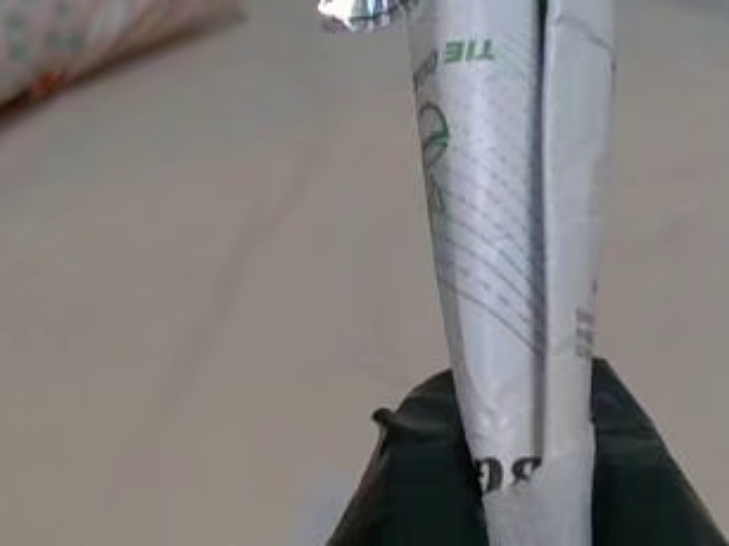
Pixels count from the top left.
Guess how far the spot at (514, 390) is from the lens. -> around 0.07 m
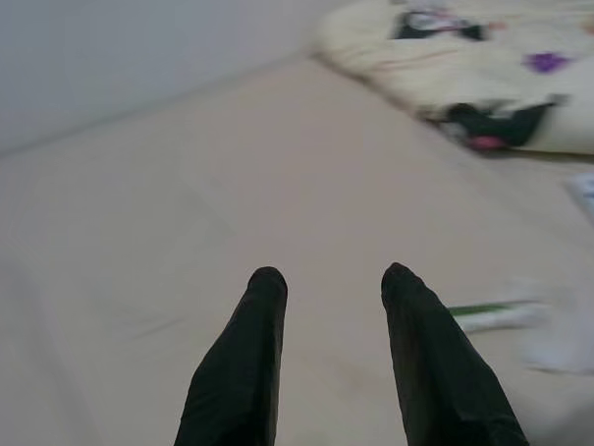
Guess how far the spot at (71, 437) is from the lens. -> around 0.41 m
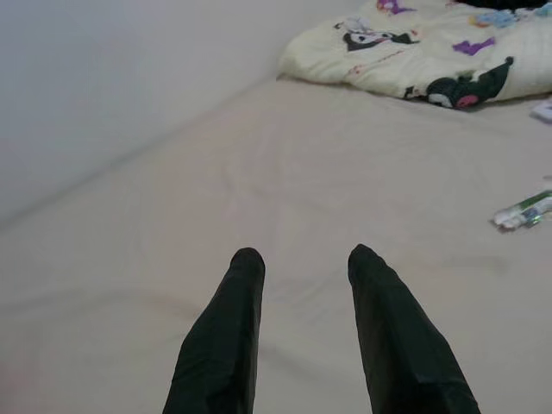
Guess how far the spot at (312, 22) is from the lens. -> around 1.01 m
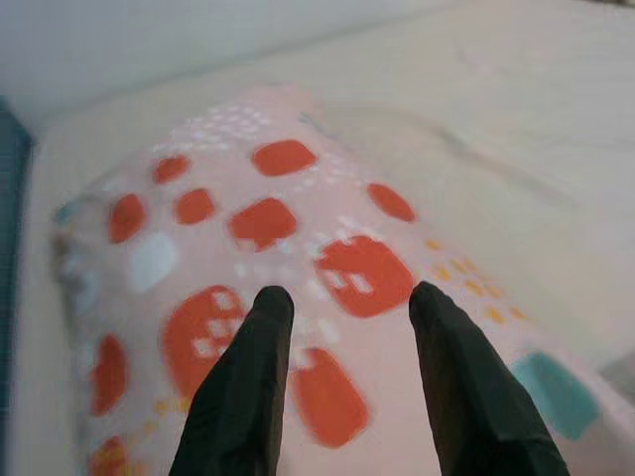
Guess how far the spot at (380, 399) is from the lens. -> around 0.24 m
